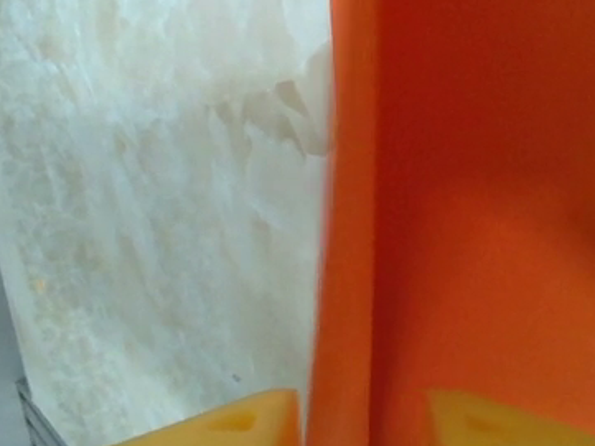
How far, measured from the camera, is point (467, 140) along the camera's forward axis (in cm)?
12.3

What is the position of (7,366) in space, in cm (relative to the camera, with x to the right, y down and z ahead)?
(-27.9, 13.8, 66.5)

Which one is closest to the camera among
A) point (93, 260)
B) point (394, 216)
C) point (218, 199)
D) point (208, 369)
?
point (394, 216)

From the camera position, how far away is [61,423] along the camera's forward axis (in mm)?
539

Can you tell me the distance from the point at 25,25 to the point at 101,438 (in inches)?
10.32

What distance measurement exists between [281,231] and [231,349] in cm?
6.9

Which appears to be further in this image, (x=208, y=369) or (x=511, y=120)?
(x=208, y=369)

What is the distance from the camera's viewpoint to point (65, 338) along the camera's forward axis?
1.489 ft

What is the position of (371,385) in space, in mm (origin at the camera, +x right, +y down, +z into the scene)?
(19, 42, 170)

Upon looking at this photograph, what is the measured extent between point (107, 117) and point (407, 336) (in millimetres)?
181

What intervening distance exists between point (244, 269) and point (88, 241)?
0.165 metres

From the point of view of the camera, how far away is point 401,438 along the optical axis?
0.545 ft

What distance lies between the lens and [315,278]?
183 mm

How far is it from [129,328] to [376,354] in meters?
0.199

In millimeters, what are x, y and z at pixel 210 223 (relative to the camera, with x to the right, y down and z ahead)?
(-30, 0, 228)

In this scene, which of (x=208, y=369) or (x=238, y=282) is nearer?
(x=238, y=282)

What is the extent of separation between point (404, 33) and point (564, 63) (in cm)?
3.6

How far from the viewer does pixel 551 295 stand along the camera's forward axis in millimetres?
117

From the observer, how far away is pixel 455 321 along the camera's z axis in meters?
0.139

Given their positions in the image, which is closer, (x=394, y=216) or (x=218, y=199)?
(x=394, y=216)

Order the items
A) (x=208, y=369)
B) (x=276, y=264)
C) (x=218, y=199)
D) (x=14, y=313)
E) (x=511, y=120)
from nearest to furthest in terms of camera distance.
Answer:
(x=511, y=120) → (x=276, y=264) → (x=218, y=199) → (x=208, y=369) → (x=14, y=313)

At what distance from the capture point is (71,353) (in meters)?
0.451

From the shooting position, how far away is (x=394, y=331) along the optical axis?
0.157m
